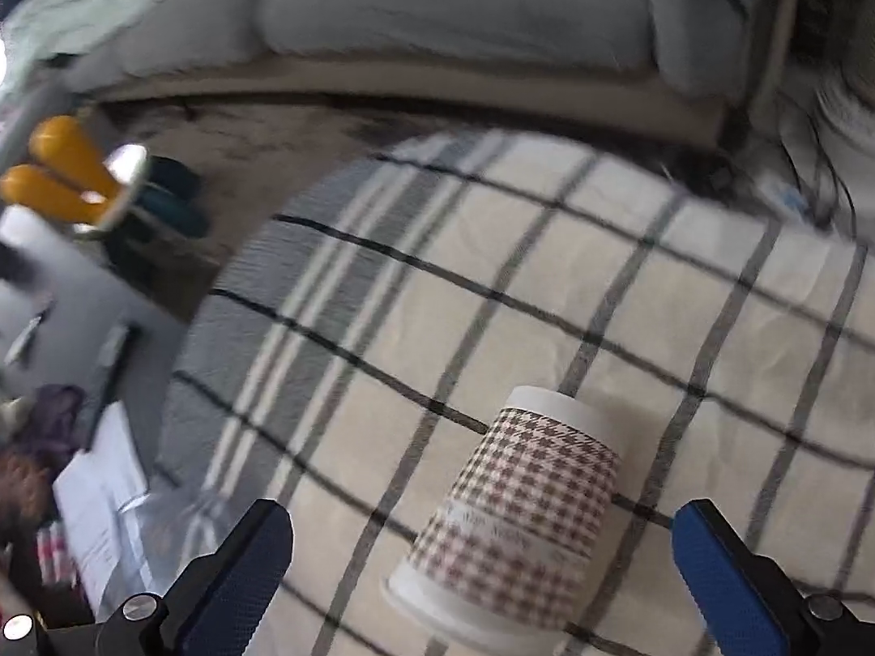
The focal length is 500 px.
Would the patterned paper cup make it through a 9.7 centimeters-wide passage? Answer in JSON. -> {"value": true}
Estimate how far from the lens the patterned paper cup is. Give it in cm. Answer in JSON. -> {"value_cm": 14.9}
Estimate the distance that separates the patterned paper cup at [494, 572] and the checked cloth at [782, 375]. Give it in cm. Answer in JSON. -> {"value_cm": 15.8}
